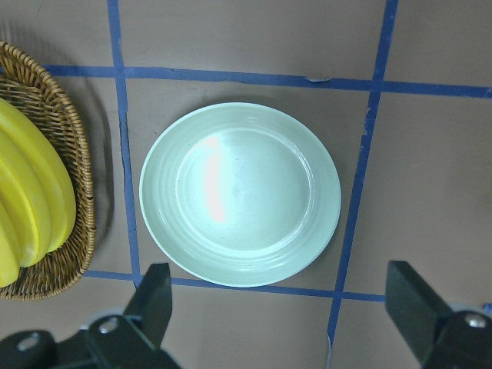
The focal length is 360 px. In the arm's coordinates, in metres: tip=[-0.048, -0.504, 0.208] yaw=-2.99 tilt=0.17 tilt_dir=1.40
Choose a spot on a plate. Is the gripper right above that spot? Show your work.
Plate: pixel (240, 191)
Where the gripper would land: (279, 149)
Error right in the image ≈ -0.039 m
Error up in the image ≈ -0.046 m
Image right, in the arm's axes = (cos(yaw), sin(yaw)) = (cos(-2.99), sin(-2.99)) = (-0.989, -0.151)
Image up, in the arm's axes = (-sin(yaw), cos(yaw)) = (0.151, -0.989)
Move = error right × image right + error up × image up = -0.039 × (-0.989, -0.151) + (-0.046) × (0.151, -0.989) = (0.032, 0.051) m
New position = tip + move = (-0.048, -0.504) + (0.032, 0.051) = (-0.016, -0.453) m
Length of the move = √(0.032² + 0.051²) = 0.060 m
Lined up (within 0.02 m)? 0.060 ≥ 0.02, so no
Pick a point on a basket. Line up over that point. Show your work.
Basket: pixel (28, 86)
Where the gripper would land: (279, 149)
Error right in the image ≈ -0.236 m
Error up in the image ≈ 0.062 m
Image right, in the arm's axes = (cos(yaw), sin(yaw)) = (cos(-2.99), sin(-2.99)) = (-0.989, -0.151)
Image up, in the arm's axes = (-sin(yaw), cos(yaw)) = (0.151, -0.989)
Move = error right × image right + error up × image up = -0.236 × (-0.989, -0.151) + 0.062 × (0.151, -0.989) = (0.243, -0.026) m
New position = tip + move = (-0.048, -0.504) + (0.243, -0.026) = (0.195, -0.530) m
Length of the move = √(0.243² + (-0.026)²) = 0.244 m
Lined up before moving (within 0.02 m)? 0.244 ≥ 0.02, so no
